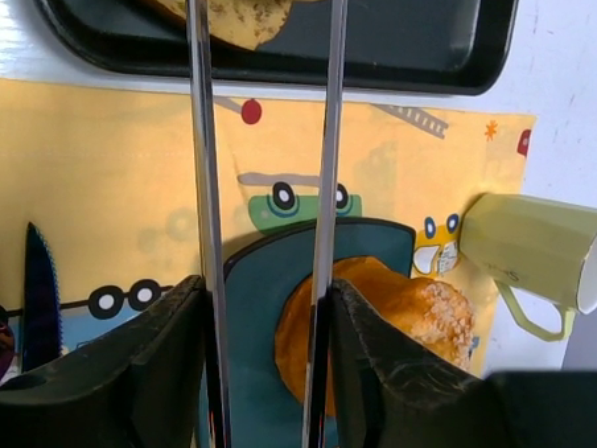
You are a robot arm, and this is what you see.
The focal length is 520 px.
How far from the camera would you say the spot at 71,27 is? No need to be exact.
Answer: 20 cm
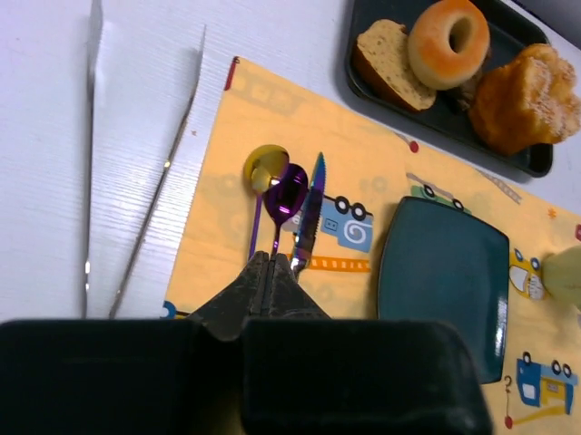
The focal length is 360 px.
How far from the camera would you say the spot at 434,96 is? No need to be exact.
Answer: 41 cm
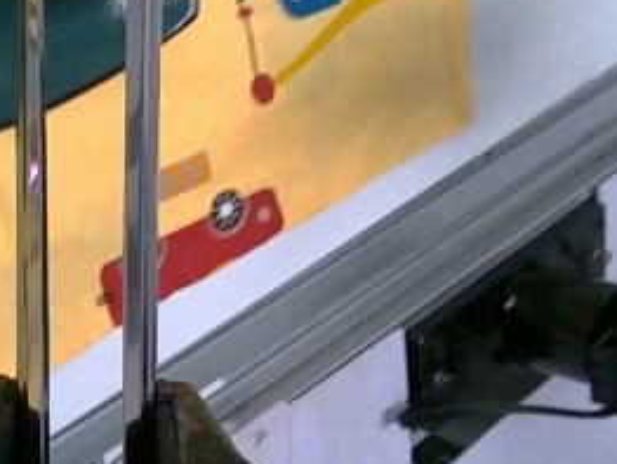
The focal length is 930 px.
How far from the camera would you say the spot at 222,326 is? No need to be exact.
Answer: 43 cm
